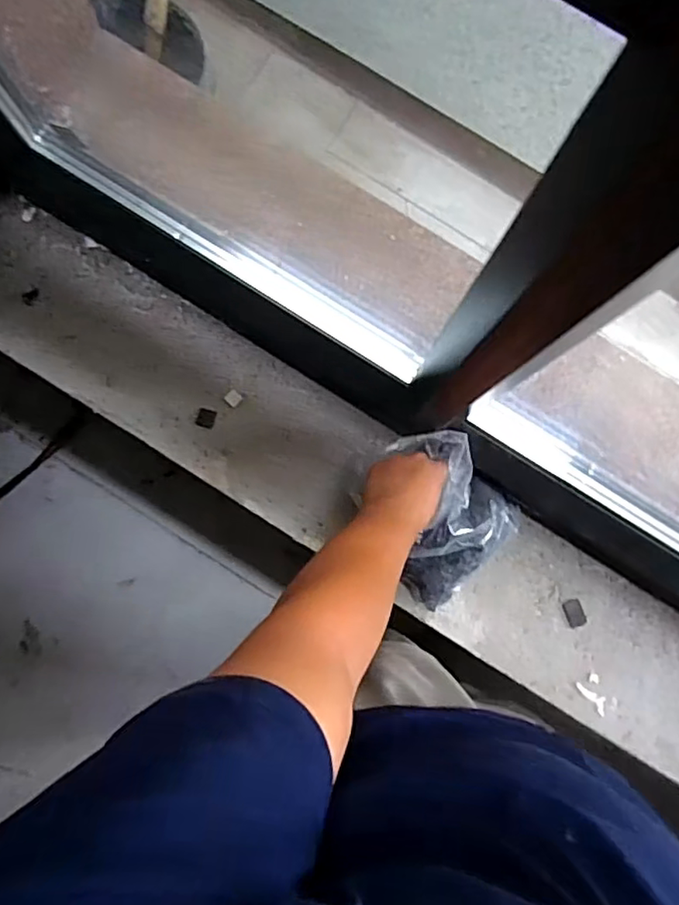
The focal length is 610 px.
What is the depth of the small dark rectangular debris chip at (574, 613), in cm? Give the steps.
Edge pixels: (568, 598), (580, 627)
True span ≈ 3.9 cm
Apparent span = √((580 - 568)² + (627 - 598)²) = 31 px
Distance from the camera = focal length · true span / apparent span = 610 · 3.9 / 31 = 76.7 cm
